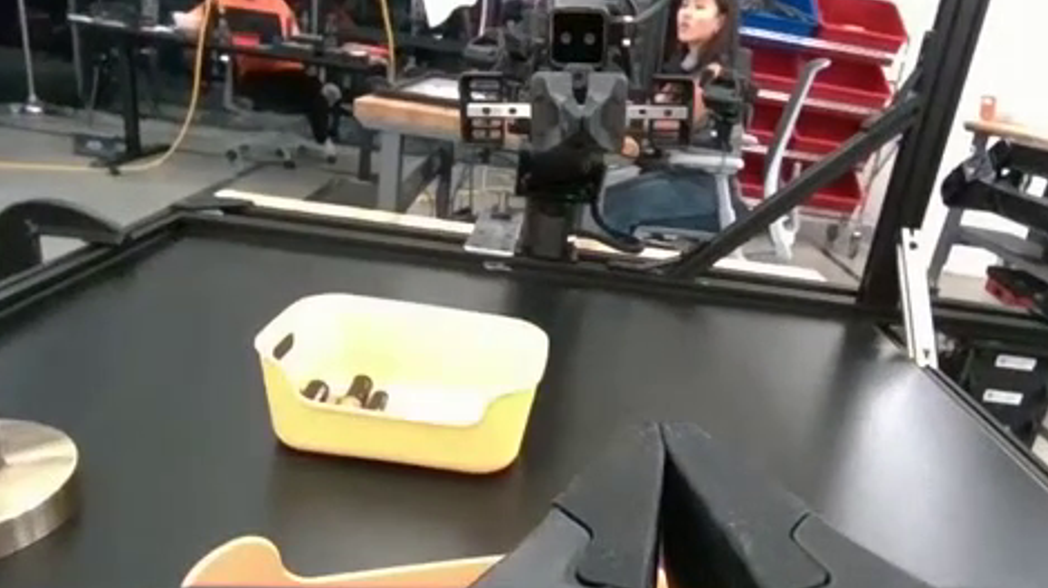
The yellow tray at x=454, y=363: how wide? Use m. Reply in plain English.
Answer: The width of the yellow tray at x=454, y=363 is 0.150 metres.
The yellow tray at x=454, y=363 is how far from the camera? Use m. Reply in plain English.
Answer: From the viewpoint of this photo, the yellow tray at x=454, y=363 is 0.485 metres away.
